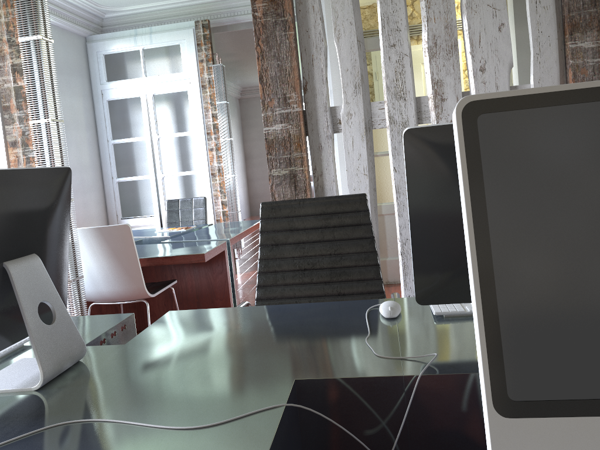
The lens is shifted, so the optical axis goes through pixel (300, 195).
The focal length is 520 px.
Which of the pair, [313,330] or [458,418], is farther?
[313,330]

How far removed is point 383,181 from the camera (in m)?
4.59

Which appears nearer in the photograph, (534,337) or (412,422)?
(534,337)

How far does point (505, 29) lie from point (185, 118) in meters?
4.47

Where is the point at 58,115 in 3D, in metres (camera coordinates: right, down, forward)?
(-1.20, -0.40, 2.57)

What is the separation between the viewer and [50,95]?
2521 millimetres

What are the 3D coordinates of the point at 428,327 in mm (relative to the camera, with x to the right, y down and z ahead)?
(312, 321, 1265)

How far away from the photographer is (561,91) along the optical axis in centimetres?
53

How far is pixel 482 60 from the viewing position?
2173mm

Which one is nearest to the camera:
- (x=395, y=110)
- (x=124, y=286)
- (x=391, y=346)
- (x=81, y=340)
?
(x=391, y=346)

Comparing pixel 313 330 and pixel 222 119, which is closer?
pixel 313 330

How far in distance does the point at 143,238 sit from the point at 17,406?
3.50 meters

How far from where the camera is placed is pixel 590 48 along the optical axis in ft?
6.79

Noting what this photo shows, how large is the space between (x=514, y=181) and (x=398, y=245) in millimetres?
1793

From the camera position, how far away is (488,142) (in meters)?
0.54

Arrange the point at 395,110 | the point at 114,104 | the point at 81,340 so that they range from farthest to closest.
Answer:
1. the point at 114,104
2. the point at 395,110
3. the point at 81,340

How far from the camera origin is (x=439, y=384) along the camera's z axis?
1.00 m

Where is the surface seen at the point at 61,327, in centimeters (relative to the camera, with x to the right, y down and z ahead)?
(-56, 31, 122)

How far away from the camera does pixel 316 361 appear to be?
112 centimetres

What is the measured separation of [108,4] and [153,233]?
2.57 m

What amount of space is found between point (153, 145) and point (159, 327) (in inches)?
178

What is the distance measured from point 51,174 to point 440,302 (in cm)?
101

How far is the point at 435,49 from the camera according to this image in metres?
2.20
